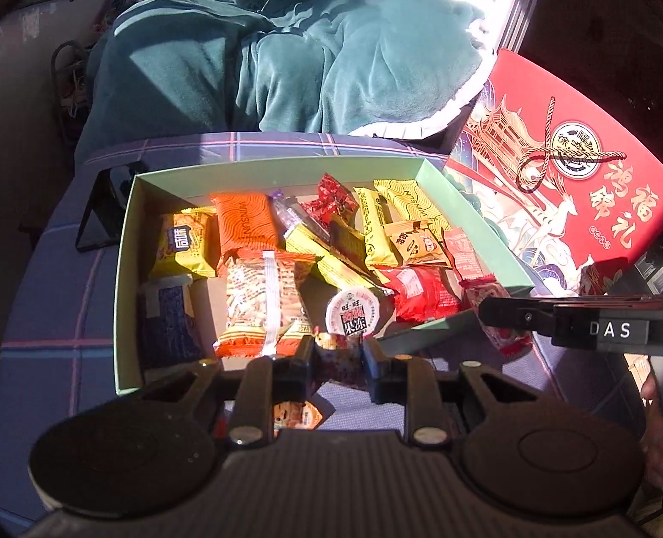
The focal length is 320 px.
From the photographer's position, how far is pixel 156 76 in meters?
0.413

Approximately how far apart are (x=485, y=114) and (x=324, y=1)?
637 millimetres

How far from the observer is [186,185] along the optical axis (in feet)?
1.040

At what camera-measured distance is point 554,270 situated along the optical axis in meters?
0.368

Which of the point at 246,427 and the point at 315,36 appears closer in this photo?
the point at 246,427

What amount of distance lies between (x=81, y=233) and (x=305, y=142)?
0.366 m

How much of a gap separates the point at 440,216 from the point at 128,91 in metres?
0.554

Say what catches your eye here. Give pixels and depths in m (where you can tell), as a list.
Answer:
- pale green box [126, 266]: 0.222 m
- orange jelly cup [294, 414]: 0.209 m
- black stand [100, 211]: 0.307 m
- checked tablecloth [50, 292]

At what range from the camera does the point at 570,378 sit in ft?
0.924

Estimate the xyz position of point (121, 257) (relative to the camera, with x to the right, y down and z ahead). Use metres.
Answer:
(-0.169, -0.009, 0.213)

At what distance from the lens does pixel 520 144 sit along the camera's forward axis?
35.1 cm

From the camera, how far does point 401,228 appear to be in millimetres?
346

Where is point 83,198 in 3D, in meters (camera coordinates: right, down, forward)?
(-0.342, -0.096, 0.326)

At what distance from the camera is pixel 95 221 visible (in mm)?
296

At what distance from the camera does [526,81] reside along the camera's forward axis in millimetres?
305

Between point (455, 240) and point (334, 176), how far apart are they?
0.560 ft

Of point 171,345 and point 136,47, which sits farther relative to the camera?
point 136,47

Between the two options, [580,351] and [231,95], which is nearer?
[580,351]
